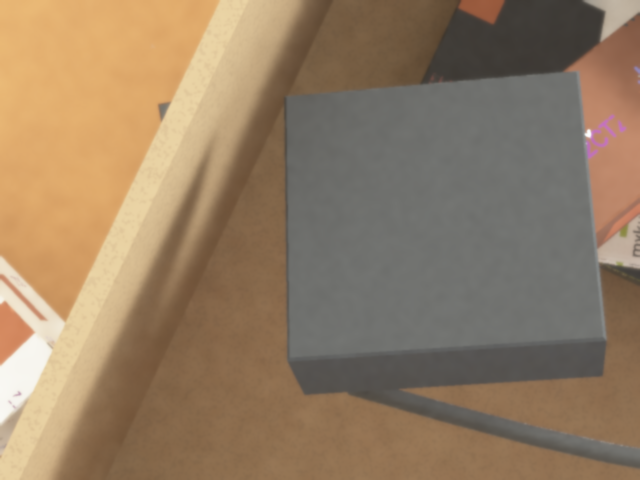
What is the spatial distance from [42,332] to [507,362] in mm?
195

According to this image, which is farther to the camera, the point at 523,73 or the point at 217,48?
the point at 523,73

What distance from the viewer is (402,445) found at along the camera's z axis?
581 millimetres

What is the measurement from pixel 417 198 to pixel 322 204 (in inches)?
1.01

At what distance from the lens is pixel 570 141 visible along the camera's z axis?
0.398 metres

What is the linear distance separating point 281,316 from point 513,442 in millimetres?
103

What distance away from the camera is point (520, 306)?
382mm

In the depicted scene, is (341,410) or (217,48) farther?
(341,410)

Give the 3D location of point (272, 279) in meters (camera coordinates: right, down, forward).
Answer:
(-0.019, 0.016, 0.585)

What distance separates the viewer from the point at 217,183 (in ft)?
1.609

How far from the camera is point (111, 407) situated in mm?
488

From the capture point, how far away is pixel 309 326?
1.271 feet

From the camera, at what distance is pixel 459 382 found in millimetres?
405

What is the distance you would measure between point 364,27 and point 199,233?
0.132 meters

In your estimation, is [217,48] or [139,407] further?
[139,407]

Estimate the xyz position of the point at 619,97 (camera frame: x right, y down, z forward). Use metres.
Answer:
(0.090, -0.043, 0.447)

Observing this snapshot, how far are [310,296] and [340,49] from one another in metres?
0.220

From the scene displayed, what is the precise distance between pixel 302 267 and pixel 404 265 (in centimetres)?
2.7

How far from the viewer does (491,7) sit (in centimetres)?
54.9

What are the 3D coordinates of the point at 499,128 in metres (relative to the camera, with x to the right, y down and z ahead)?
(0.048, -0.030, 0.402)

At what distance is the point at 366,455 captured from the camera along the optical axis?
0.581 m
